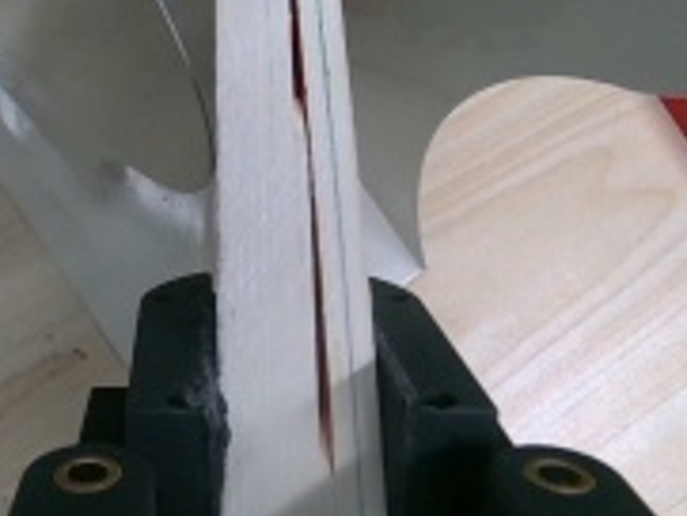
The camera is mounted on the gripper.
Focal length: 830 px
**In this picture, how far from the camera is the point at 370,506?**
8.0 cm

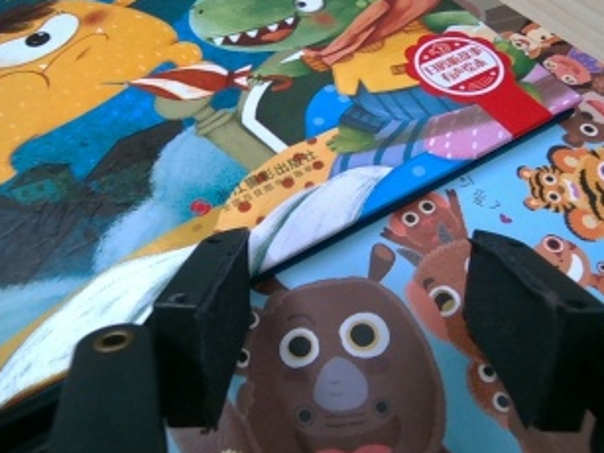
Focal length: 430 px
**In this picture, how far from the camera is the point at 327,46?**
15.1 cm

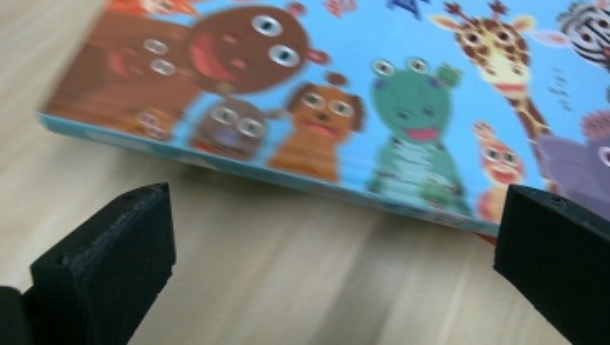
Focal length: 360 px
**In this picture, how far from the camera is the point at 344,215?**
15.1 cm

